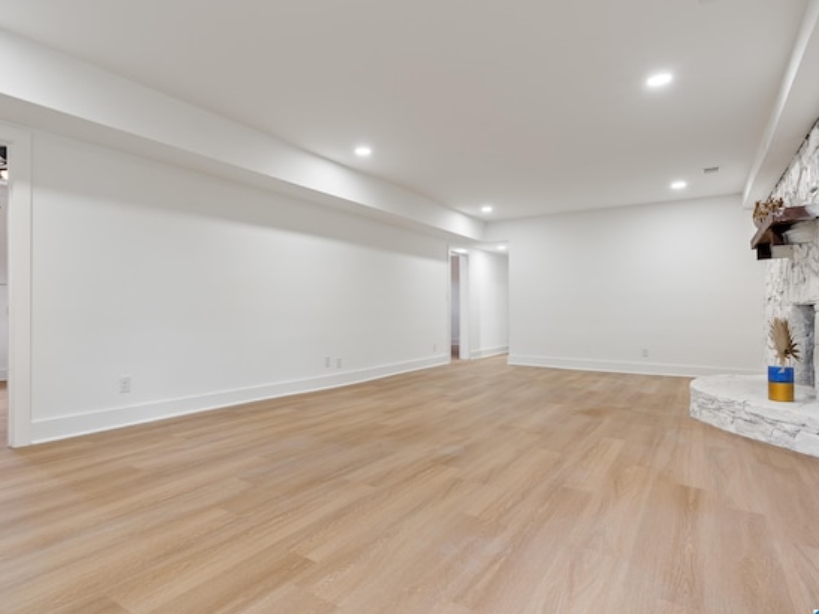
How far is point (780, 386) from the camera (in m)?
3.469
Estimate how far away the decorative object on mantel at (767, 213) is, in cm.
409.0
